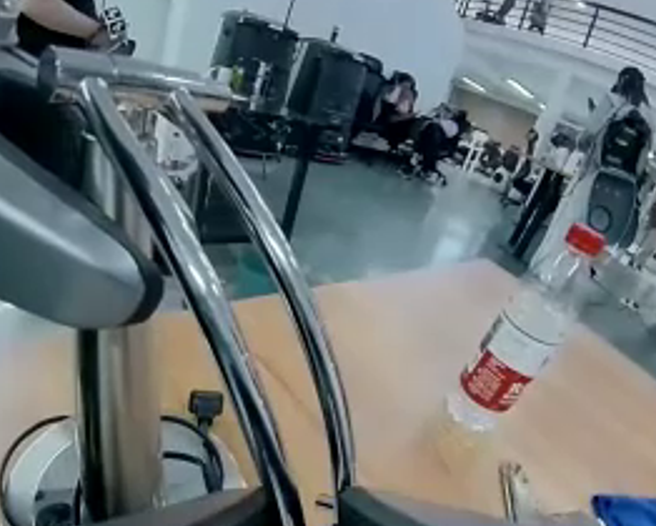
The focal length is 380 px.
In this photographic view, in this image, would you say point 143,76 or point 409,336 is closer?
point 143,76

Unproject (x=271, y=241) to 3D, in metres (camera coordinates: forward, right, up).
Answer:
(0.107, -0.016, 0.006)

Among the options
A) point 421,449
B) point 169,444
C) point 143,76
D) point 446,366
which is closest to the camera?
point 143,76

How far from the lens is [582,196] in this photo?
2.030m

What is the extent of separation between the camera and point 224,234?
5.146 ft

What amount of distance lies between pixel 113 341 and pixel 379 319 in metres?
0.424

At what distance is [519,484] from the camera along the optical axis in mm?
307

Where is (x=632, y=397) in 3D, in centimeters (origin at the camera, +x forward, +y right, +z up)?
(52.1, 52.0, -21.1)

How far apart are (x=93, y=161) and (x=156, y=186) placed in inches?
0.98

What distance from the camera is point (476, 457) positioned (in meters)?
0.332

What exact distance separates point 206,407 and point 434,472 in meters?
0.211

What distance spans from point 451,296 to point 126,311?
0.616m

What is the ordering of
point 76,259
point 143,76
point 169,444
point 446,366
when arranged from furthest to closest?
point 446,366
point 169,444
point 143,76
point 76,259

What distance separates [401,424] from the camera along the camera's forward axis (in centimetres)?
34.9

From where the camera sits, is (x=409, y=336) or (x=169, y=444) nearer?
(x=169, y=444)

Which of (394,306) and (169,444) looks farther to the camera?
(394,306)

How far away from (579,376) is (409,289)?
0.314m

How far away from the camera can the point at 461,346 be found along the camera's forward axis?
1.672 ft

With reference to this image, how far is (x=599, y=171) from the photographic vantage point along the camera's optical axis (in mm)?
1908

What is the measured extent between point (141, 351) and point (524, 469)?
38.3 cm

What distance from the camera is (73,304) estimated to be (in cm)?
8.2

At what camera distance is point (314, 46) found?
2.910 metres

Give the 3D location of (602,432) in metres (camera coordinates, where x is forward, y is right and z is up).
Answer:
(0.417, 0.374, -0.217)
